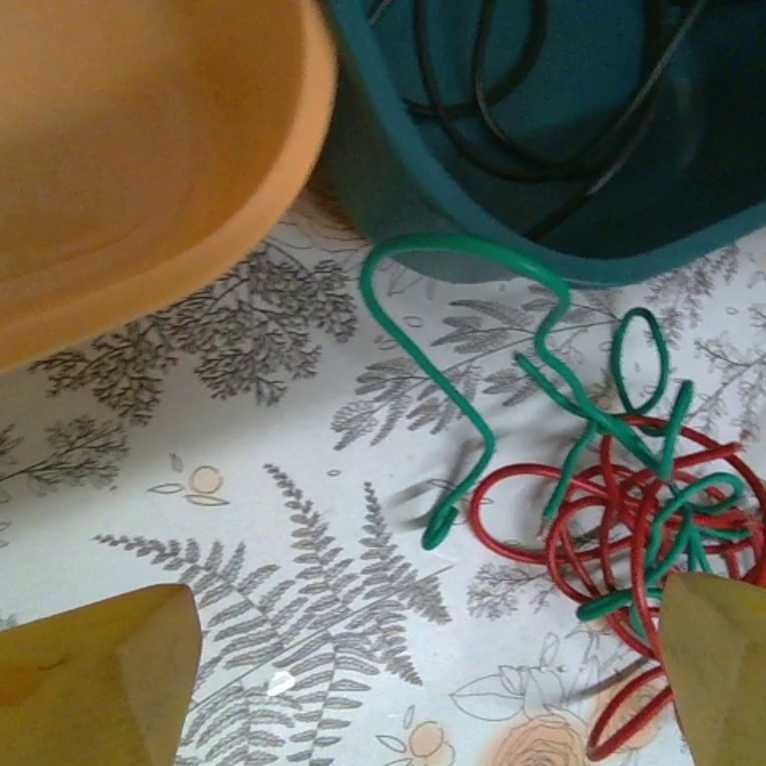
<question>Quick check: is the end effector to the right of the orange tray near (101,150)? Write 1 for yes and 0 for no.</question>
<answer>1</answer>
<question>Is 200mm forward too short, in the sense that the gripper's fingertips would stop short of the orange tray near (101,150)? Write 1 for yes and 0 for no.</question>
<answer>0</answer>
